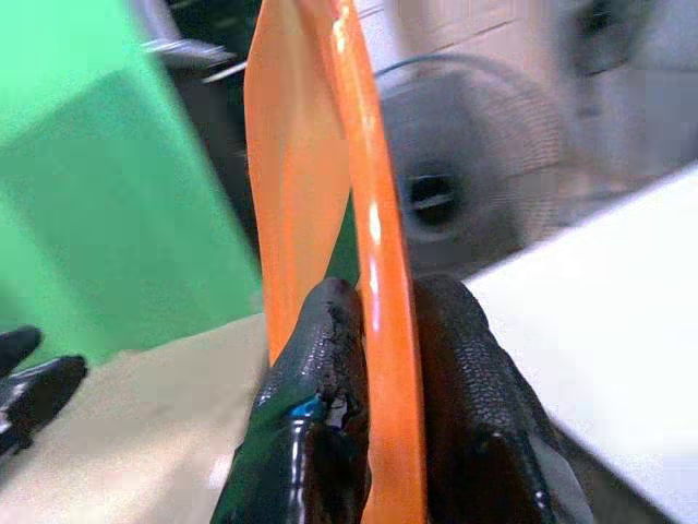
At what distance from the camera does the surface at (296, 281) appear?
18.6cm.

I'm checking: the surface at (107, 73) further than 100cm from the camera? Answer yes or no.
No.

Between the surface at (169, 128) and the surface at (378, 412), what's closest to the camera?
The surface at (378, 412).

The surface at (640, 484) and the surface at (69, 380): distance?
31.4cm.

So how much further back is the surface at (69, 380) than the surface at (261, 159), then?
3.6cm.

Between the surface at (378, 412) and the surface at (296, 281), how far is it?
12.6cm.

Depth reading at the surface at (640, 484)?
25.0cm.

